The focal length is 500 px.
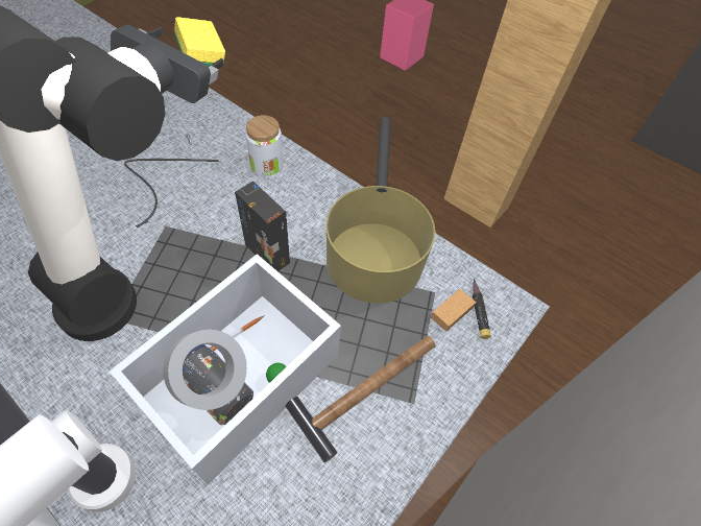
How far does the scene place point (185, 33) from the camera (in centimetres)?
75.7

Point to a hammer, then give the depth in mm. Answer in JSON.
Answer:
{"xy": [351, 399], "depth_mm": 835}

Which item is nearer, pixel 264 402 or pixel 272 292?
pixel 264 402

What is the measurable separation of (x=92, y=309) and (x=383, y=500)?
1.862 ft

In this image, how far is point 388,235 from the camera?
1054 millimetres

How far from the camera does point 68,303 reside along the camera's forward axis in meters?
0.781

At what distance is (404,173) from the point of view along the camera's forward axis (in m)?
2.435

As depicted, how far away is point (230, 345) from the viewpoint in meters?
0.742

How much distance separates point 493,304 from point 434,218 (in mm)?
1342

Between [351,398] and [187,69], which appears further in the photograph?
[351,398]

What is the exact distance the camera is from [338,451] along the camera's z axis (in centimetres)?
81.2

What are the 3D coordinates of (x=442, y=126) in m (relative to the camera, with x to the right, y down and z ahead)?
(0.477, -0.706, 2.634)

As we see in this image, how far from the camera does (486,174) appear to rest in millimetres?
2091

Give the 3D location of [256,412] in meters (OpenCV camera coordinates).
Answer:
(-0.140, 0.222, 0.738)

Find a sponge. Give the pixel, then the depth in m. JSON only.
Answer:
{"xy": [198, 40], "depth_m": 0.758}

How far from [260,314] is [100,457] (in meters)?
0.355

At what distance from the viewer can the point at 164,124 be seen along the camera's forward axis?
3.974 ft

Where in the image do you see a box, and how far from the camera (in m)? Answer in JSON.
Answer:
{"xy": [263, 225], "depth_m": 0.875}

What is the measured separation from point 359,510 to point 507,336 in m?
0.408
